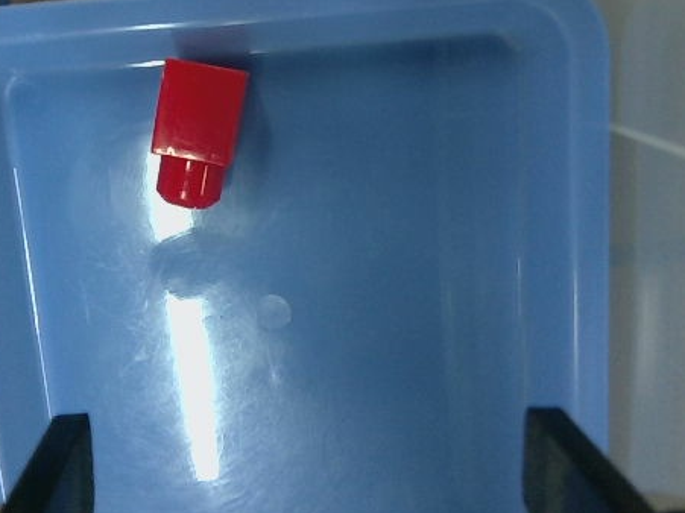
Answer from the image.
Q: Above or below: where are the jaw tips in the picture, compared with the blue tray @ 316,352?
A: below
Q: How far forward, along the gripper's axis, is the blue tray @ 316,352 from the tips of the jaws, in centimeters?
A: 15.2
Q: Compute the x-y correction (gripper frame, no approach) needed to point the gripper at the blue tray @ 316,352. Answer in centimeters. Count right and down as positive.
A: 1.7, 4.1
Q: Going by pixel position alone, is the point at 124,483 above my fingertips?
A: no
